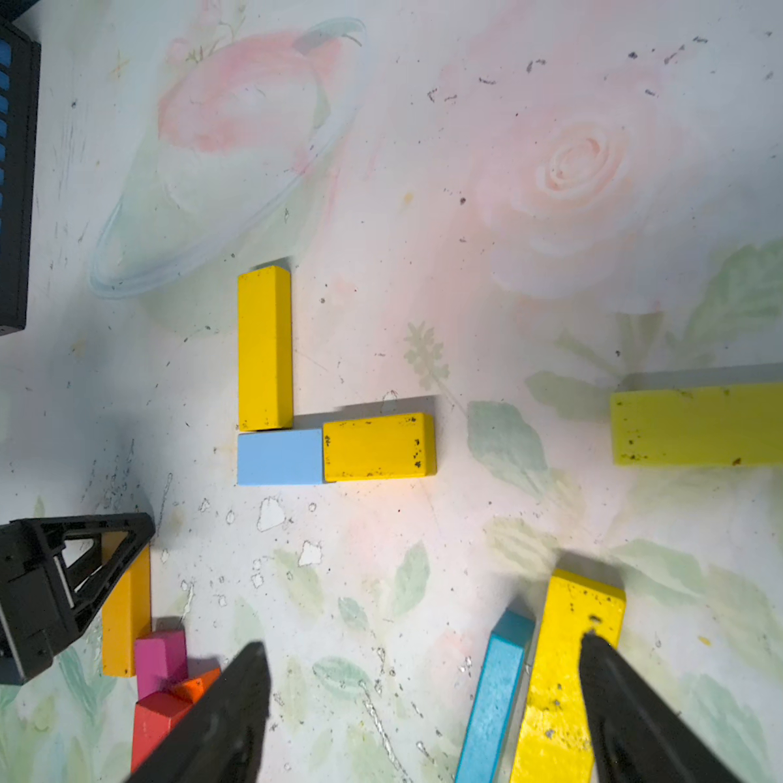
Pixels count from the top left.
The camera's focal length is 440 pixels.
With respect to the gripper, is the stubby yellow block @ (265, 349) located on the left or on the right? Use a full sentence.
The lateral correction needed for the stubby yellow block @ (265, 349) is to the left.
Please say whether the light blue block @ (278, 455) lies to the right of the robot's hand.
no
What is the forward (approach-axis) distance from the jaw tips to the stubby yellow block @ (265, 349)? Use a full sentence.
The forward distance from the fingertips along the tool axis to the stubby yellow block @ (265, 349) is 181 mm.
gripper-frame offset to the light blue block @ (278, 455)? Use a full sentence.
Move the gripper 75 mm left, 48 mm down and 147 mm forward.
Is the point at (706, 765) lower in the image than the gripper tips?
Yes.
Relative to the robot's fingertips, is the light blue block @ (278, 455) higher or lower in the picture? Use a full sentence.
The light blue block @ (278, 455) is higher in the picture.
